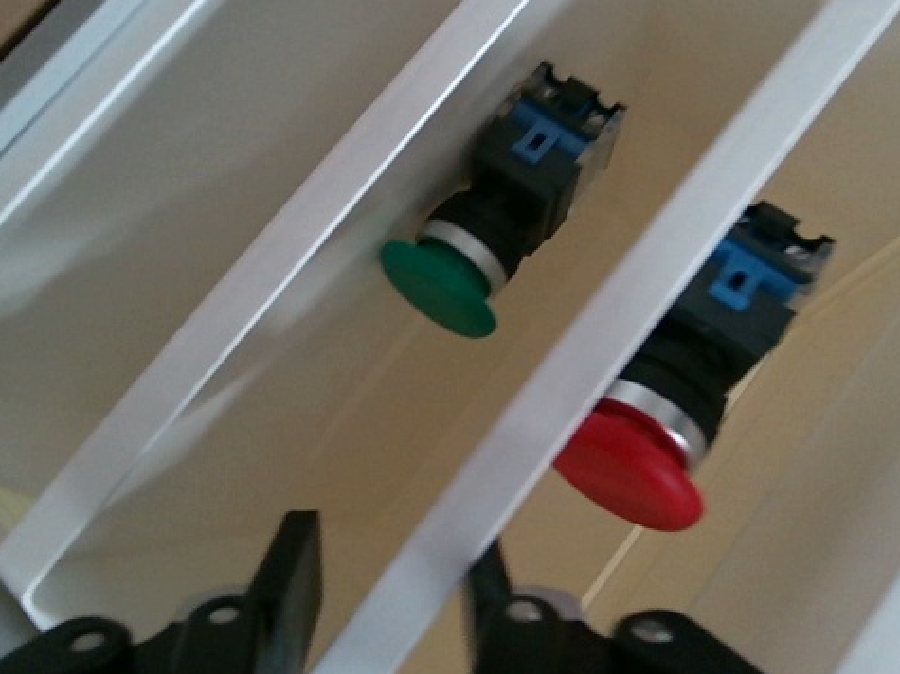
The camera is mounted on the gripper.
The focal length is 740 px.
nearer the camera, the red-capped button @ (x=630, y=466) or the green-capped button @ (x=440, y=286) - The red-capped button
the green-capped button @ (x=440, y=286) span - 1.4 inches
